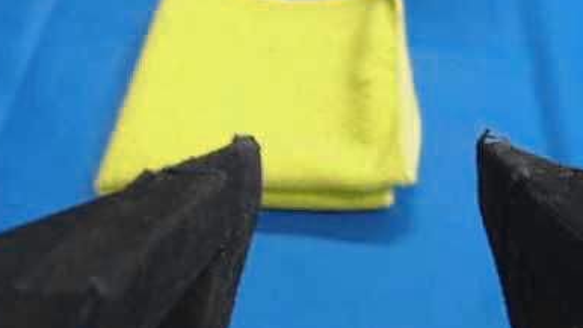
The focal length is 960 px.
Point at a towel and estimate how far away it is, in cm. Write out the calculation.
Position in the image: (307, 74)
Opposite edges: (129, 88), (413, 88)
Span in the image = 413 - 129 = 284 px
True span ≈ 14.6 cm
Distance = focal length * true span / span in the image = 960 * 14.6 / 284 = 49.4 cm
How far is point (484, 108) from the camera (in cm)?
51.2
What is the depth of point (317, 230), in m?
0.451
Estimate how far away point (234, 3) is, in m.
0.537
